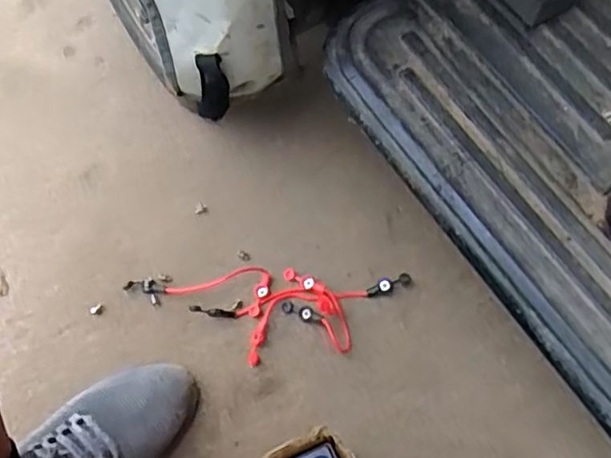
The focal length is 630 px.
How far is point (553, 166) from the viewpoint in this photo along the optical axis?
0.516 metres

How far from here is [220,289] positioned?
0.721 metres

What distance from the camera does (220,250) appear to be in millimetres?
760

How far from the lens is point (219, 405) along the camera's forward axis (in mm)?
686

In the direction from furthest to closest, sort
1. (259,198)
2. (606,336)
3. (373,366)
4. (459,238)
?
(259,198) > (373,366) > (459,238) > (606,336)

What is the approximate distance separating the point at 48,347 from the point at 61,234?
0.478ft

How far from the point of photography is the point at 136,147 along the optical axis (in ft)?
2.686

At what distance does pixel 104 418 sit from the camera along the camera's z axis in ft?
2.090

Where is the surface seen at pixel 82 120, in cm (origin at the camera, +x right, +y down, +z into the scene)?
(-30.5, -14.8, 85.7)

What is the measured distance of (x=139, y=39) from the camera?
31.89 inches

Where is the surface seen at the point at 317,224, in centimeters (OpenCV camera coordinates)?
(1.5, -0.5, 76.8)

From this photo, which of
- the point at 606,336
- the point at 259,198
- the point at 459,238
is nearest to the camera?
the point at 606,336

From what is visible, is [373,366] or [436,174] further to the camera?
[373,366]

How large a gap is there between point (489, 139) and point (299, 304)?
297 millimetres

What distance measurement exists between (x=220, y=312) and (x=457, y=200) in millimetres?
323

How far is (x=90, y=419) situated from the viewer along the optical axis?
63.3 cm

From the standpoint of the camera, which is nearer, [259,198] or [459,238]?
[459,238]

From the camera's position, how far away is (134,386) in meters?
0.656

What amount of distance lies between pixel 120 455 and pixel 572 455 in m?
0.452

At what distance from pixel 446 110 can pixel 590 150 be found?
122 mm

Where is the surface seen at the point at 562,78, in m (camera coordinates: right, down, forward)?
(0.222, -0.130, 0.543)

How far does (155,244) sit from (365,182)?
26.9cm

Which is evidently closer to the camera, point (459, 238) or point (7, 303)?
point (459, 238)
